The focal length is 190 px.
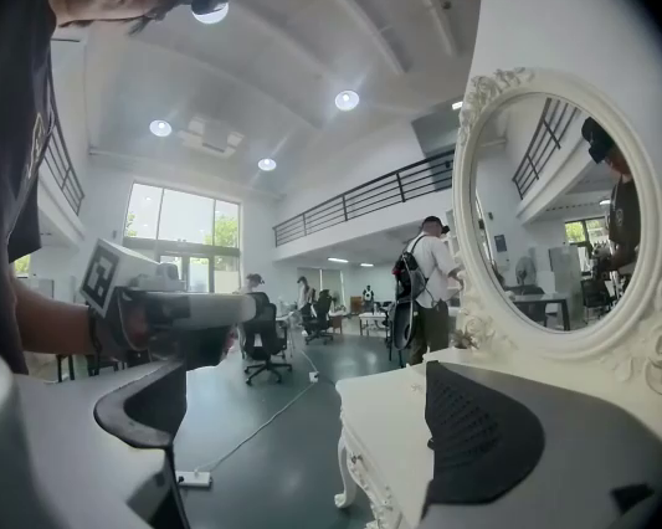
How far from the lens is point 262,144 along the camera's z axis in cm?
401.8

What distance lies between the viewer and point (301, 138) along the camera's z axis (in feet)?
13.439

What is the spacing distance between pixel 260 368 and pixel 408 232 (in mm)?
3939

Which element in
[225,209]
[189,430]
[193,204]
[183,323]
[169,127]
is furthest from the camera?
[225,209]

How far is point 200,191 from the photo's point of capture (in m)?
4.232

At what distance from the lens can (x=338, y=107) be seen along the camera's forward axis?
338.0 centimetres

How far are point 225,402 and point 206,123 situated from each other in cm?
500.6

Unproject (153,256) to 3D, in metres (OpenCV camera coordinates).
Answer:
(-4.208, -0.236, 3.323)

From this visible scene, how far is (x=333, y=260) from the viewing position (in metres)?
6.074

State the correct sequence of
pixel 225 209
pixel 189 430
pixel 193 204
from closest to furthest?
pixel 189 430, pixel 193 204, pixel 225 209

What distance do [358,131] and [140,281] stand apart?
17.113 ft

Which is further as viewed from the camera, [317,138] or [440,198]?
[317,138]

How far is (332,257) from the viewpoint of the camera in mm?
5781

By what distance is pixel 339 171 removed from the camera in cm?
470.0

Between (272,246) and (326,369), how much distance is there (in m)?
4.498

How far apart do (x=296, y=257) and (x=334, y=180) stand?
253.4cm

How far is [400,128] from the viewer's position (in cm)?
381.1

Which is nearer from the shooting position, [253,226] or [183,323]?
[183,323]

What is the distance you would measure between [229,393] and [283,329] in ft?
3.402

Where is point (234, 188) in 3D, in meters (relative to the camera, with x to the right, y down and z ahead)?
(-2.908, -2.383, 5.052)

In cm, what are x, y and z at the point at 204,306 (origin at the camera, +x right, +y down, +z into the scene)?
(-11.0, 3.6, 13.9)

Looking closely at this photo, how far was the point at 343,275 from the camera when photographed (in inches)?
252.73

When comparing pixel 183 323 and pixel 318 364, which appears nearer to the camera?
pixel 183 323
